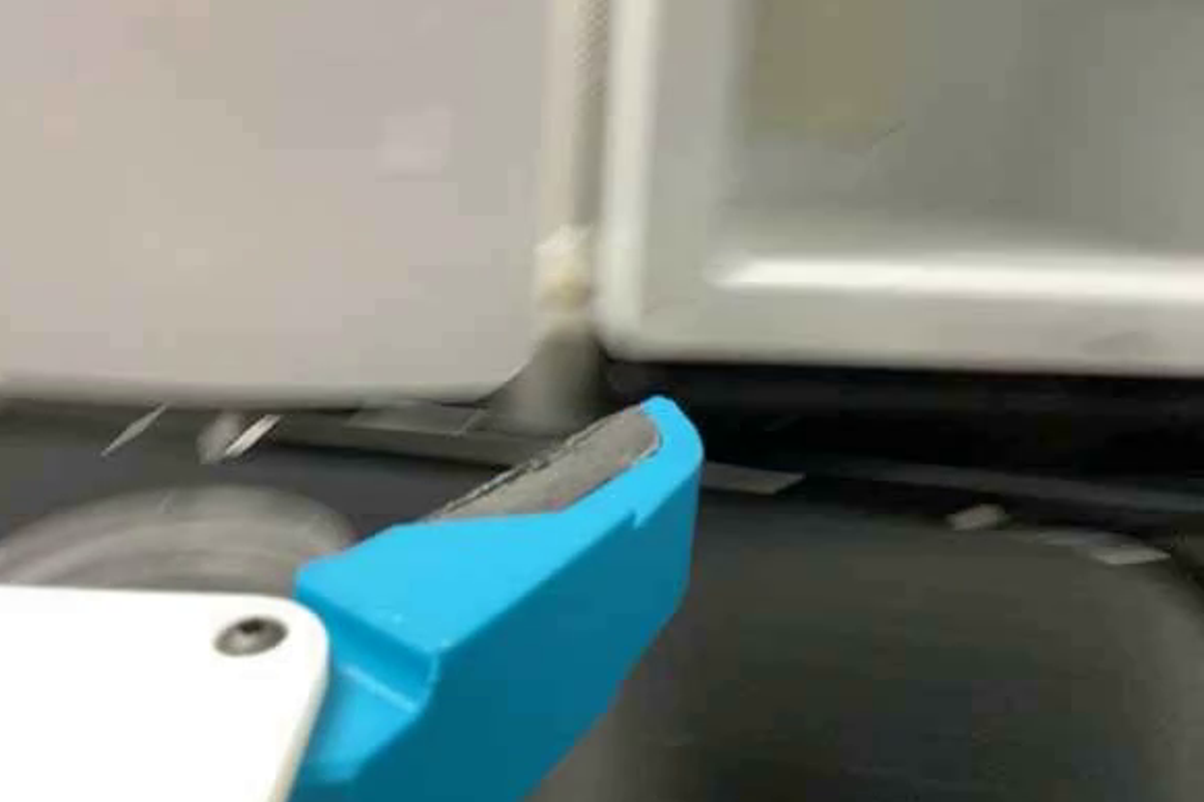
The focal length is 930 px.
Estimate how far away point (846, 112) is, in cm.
60.5
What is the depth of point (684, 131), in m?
0.334
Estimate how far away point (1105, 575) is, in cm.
29.3
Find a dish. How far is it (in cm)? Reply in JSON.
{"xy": [170, 533], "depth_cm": 33.2}
